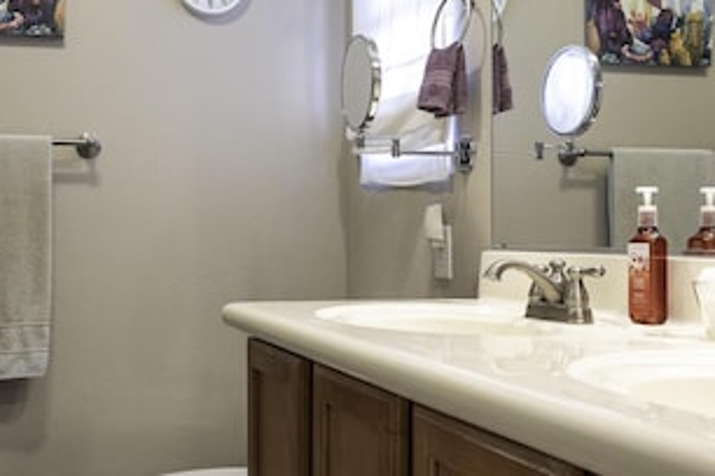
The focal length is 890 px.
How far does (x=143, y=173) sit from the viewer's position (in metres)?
2.50

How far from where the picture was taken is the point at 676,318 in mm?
1491

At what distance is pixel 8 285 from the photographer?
2277 millimetres

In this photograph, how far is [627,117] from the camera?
161 cm

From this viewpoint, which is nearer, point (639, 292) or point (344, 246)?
point (639, 292)

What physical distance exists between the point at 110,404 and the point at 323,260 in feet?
2.51

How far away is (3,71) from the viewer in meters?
2.35

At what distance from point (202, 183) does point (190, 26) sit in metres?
0.46

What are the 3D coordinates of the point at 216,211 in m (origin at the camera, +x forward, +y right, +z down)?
(2.58, -0.42, -0.08)

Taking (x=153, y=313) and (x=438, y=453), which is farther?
(x=153, y=313)

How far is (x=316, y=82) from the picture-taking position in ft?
8.87

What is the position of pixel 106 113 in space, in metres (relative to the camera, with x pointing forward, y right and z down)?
(2.46, -0.71, -0.36)

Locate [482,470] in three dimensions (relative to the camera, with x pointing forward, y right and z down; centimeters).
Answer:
(95, 13, 24)

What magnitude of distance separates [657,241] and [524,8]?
0.62m

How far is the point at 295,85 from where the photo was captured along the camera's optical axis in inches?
105

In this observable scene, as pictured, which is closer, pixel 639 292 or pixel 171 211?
pixel 639 292

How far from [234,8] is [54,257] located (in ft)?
2.93

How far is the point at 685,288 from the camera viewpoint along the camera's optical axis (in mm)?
1470

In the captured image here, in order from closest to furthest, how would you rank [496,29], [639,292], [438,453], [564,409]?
[564,409]
[438,453]
[639,292]
[496,29]

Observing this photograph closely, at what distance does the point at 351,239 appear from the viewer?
2708 millimetres

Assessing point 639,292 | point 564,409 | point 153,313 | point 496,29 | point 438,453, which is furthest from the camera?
point 153,313

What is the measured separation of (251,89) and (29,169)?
0.70 m

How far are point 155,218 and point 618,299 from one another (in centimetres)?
137
